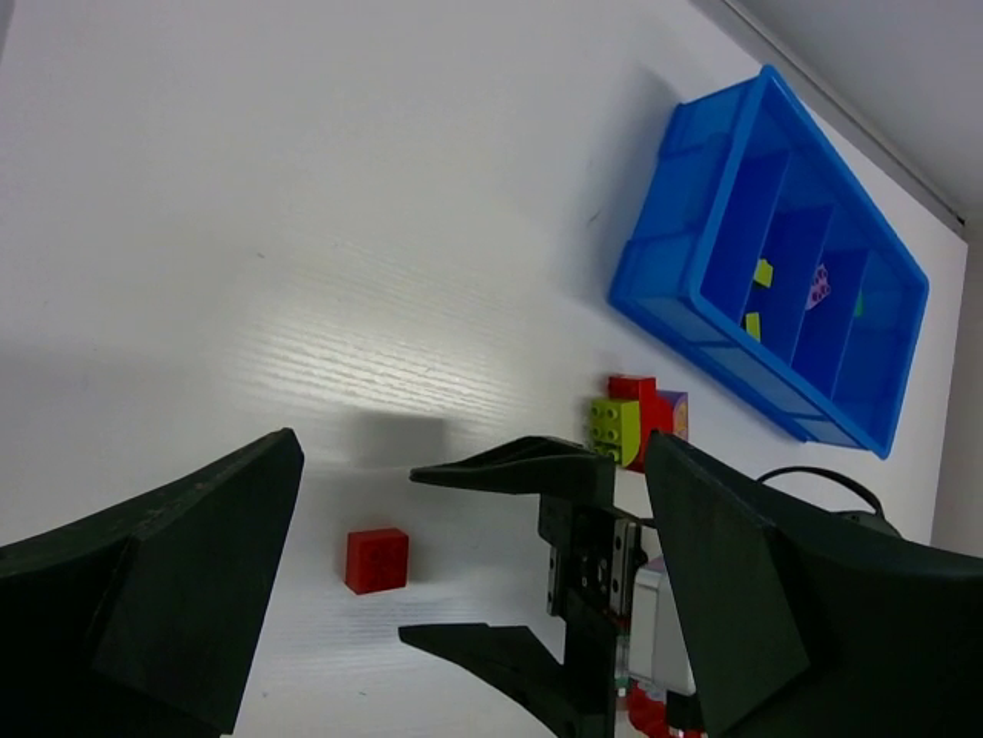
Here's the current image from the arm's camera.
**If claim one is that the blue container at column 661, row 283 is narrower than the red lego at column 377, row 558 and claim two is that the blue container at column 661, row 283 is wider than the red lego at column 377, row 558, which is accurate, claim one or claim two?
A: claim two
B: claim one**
A

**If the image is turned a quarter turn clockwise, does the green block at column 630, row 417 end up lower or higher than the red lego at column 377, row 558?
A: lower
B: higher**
A

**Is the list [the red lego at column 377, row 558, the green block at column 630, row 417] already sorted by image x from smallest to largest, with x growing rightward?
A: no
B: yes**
B

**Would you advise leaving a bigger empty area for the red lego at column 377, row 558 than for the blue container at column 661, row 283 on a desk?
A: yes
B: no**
B

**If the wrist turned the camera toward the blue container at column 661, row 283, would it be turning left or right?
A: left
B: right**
B

